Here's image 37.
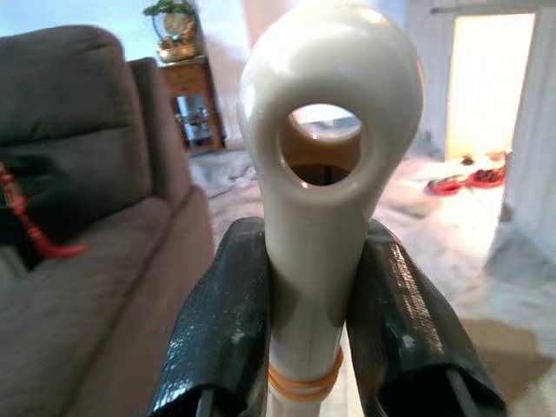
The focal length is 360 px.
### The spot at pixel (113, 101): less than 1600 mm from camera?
yes

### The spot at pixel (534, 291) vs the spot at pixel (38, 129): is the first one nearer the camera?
no

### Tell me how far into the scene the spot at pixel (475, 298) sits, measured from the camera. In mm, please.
1093 mm

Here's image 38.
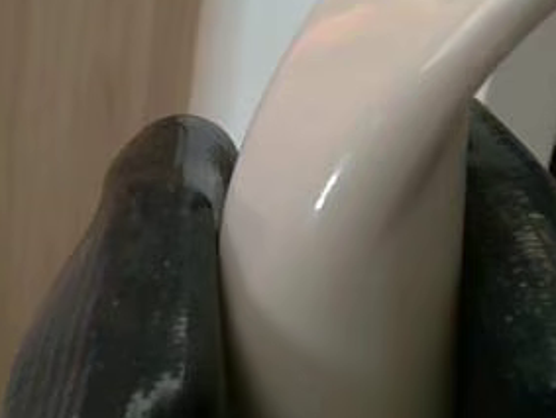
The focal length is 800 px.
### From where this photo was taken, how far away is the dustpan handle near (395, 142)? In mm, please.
57 mm

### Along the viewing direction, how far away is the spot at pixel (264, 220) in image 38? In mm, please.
62 mm

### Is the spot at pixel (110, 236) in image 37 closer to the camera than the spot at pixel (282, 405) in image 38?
no

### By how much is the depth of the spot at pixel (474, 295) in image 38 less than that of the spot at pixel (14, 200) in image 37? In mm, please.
529 mm

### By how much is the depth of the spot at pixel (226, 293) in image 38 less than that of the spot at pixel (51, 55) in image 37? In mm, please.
694 mm

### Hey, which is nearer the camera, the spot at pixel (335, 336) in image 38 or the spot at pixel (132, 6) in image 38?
the spot at pixel (335, 336) in image 38

